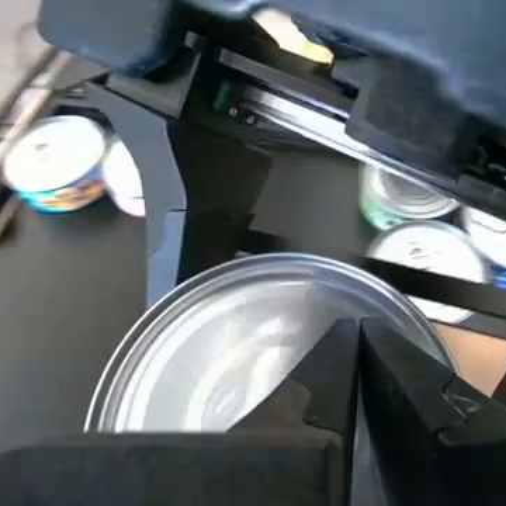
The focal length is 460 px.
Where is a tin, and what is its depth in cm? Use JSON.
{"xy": [52, 160], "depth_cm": 37.7}
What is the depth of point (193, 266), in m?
0.136
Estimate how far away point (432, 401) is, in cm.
6.6
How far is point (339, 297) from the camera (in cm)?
12.1
